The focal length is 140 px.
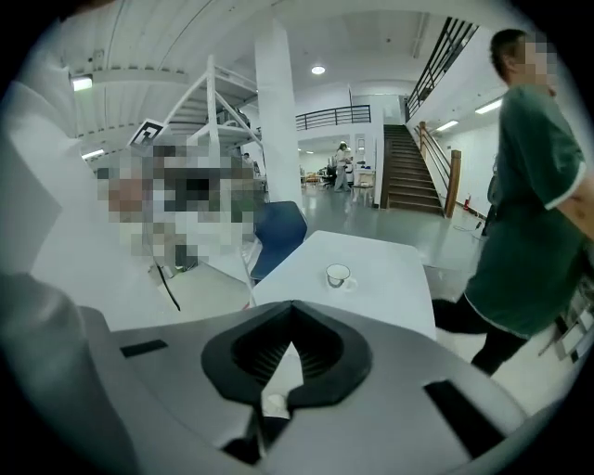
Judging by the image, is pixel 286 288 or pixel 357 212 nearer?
pixel 286 288

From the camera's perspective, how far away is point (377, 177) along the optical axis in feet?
8.514

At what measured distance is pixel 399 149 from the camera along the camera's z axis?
135.85 inches

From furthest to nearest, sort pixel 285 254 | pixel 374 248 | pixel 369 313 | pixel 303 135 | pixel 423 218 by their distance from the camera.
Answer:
pixel 303 135 → pixel 423 218 → pixel 285 254 → pixel 374 248 → pixel 369 313

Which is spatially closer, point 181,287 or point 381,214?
point 181,287

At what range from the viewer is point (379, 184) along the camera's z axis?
2.521m

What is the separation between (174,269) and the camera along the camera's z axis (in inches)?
66.93

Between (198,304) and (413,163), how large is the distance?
5.343 metres

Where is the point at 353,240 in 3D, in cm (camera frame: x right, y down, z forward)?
(33.5, 3.3, 79.6)

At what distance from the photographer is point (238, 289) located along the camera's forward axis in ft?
4.760

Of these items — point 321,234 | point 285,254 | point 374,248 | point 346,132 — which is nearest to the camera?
point 374,248

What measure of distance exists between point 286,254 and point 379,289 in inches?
30.18

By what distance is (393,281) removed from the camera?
488mm

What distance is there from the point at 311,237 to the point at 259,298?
1.675 feet

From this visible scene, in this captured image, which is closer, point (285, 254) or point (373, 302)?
point (373, 302)

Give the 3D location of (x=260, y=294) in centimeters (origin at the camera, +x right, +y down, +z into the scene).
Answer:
(-13.8, 22.6, 50.1)

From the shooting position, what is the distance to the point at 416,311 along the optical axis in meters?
0.351

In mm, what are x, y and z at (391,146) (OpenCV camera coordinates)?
(1748, -1649, 2044)

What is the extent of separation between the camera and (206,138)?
0.899 m

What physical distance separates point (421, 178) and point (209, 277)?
4720 mm

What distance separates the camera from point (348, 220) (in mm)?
2307

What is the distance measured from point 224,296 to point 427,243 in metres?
2.469

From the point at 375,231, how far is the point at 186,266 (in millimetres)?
2736
